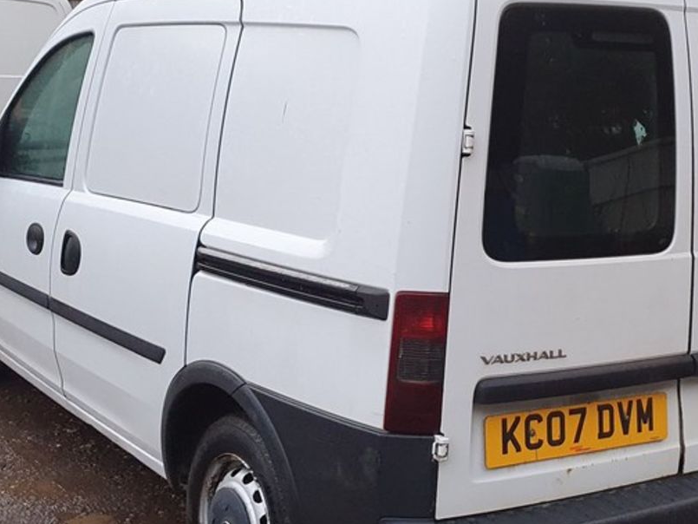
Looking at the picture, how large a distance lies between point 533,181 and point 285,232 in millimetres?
706

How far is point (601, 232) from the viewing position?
3.22 meters

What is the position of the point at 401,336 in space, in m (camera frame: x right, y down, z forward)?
(0.13, 0.18, 3.00)

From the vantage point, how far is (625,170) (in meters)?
3.26

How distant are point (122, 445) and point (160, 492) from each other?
608mm

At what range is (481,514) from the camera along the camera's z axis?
10.2ft

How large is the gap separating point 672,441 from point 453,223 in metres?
0.97

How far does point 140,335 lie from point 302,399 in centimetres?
97

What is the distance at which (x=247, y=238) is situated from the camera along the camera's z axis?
3509 mm

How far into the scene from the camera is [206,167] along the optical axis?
3.78m

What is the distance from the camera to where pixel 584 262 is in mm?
3176

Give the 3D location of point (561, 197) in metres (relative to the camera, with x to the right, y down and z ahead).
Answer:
(0.56, -0.17, 3.15)

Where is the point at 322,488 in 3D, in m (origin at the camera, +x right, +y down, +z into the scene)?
(-0.06, 0.59, 3.21)

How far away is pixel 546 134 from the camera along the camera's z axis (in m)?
3.14

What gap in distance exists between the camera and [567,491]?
3.22 metres

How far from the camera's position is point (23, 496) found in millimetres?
4909

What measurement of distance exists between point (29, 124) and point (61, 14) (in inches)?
164
